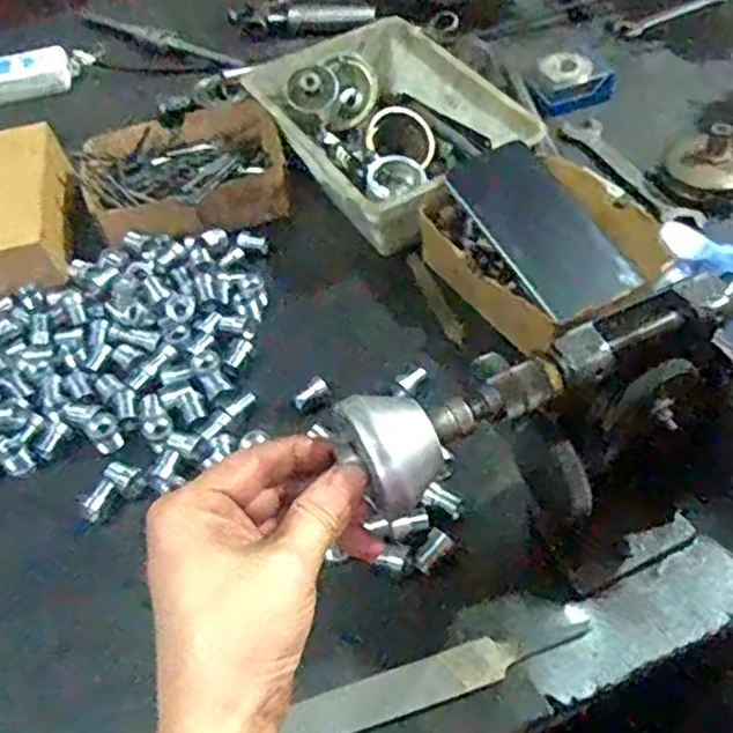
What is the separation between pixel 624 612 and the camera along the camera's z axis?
17.10 inches

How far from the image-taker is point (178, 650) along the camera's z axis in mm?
257

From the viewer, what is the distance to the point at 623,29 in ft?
2.777

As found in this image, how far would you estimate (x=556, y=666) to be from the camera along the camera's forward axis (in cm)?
41.4

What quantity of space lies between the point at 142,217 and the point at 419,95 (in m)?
0.293

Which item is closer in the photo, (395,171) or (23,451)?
(23,451)

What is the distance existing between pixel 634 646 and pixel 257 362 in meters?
0.309

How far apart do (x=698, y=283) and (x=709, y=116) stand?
44.3cm

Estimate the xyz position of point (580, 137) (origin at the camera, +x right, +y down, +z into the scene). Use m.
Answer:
(0.202, -0.216, 0.720)

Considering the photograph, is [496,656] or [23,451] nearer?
[496,656]

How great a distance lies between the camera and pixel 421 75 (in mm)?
727

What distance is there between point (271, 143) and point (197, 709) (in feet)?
1.855

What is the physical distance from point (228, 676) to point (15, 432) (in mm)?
345

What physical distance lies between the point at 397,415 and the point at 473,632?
178 millimetres

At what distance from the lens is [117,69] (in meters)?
0.878

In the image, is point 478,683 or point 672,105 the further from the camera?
point 672,105

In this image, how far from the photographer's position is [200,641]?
25.3 cm

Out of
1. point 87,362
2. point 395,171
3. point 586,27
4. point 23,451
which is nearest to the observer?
point 23,451

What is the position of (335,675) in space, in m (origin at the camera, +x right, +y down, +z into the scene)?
(-0.017, 0.167, 0.414)

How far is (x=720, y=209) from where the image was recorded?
24.82 inches

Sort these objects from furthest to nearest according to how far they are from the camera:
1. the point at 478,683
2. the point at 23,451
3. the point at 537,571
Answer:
the point at 23,451 → the point at 537,571 → the point at 478,683

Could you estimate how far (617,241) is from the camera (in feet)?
1.901

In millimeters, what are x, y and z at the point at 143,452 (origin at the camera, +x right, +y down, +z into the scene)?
(-149, 58, 512)
